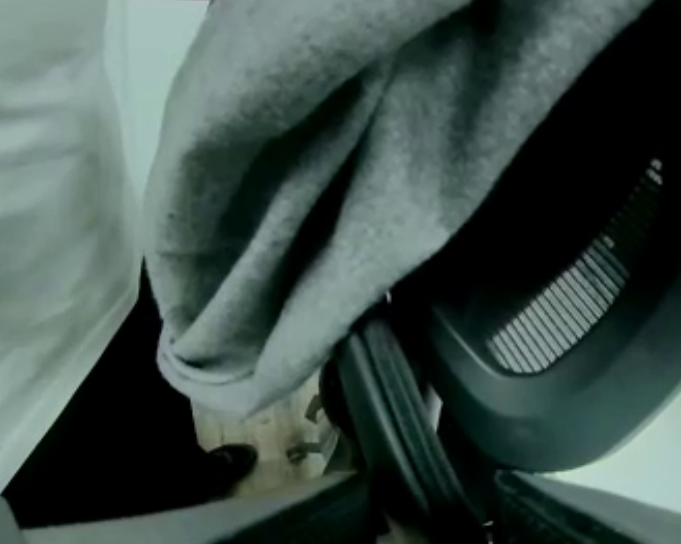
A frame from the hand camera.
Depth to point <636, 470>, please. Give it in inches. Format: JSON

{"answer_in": 13.5}

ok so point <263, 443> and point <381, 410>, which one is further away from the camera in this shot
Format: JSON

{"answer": "point <263, 443>"}

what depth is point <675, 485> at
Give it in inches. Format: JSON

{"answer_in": 11.4}

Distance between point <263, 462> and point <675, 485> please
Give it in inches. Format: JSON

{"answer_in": 48.4}

